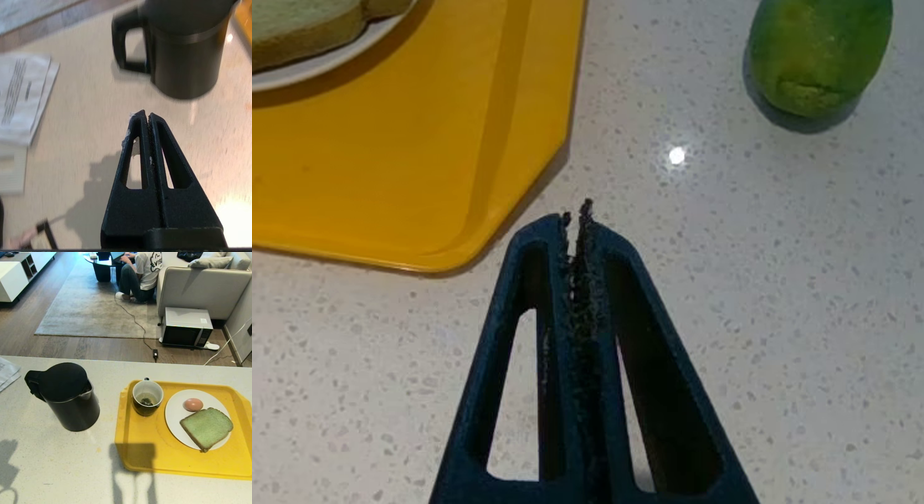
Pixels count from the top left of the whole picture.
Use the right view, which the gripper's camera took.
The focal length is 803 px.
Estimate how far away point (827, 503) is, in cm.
30.6
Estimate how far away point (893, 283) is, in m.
0.35
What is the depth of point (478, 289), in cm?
33.2
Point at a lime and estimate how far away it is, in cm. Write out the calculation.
Location: (820, 32)
Edge pixels: (756, 12), (881, 61)
Size in the image = √((881 - 756)² + (61 - 12)²) = 134 px
Real size ≈ 5.7 cm
Depth = focal length · real size / size in the image = 803 · 5.7 / 134 = 34.2 cm
